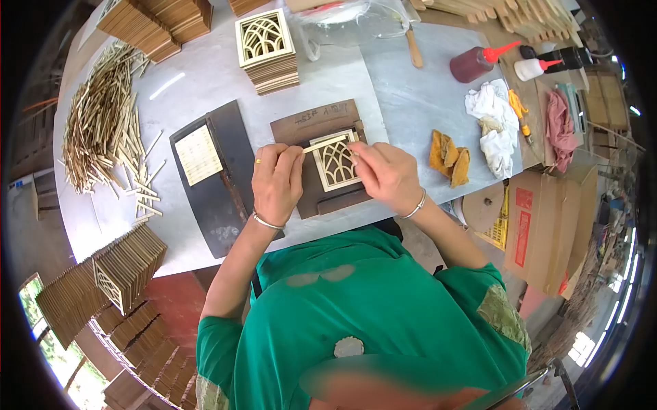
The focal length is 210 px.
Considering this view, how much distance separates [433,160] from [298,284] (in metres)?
0.307

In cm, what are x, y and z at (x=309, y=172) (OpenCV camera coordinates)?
(-3.2, -5.2, 33.9)

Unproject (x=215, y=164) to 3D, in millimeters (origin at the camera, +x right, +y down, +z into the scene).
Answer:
(-202, -70, 328)

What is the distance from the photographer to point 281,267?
14.25 inches

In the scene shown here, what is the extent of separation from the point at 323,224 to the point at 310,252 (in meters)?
0.056

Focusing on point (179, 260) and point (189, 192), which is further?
point (179, 260)

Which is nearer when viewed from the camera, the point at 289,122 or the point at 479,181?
the point at 289,122

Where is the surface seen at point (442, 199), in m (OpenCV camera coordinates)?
(0.230, -0.009, 0.385)

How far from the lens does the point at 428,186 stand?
0.376 meters

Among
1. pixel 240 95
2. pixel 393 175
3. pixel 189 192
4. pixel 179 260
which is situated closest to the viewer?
pixel 393 175

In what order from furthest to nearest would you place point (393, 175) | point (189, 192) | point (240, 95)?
point (189, 192)
point (240, 95)
point (393, 175)

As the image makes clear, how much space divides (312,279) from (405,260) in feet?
0.415

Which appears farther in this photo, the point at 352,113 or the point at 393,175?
the point at 352,113

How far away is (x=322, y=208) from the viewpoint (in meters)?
0.346

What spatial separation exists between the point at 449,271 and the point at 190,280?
0.825 meters

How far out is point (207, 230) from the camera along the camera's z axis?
1.173 feet

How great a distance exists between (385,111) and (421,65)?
14.0cm

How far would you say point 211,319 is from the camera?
0.273 m

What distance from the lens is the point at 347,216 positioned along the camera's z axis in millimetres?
375

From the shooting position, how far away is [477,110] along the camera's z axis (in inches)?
13.46

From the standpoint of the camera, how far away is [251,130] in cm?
32.8

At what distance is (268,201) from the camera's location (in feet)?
0.905

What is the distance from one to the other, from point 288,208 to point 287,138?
4.62 inches
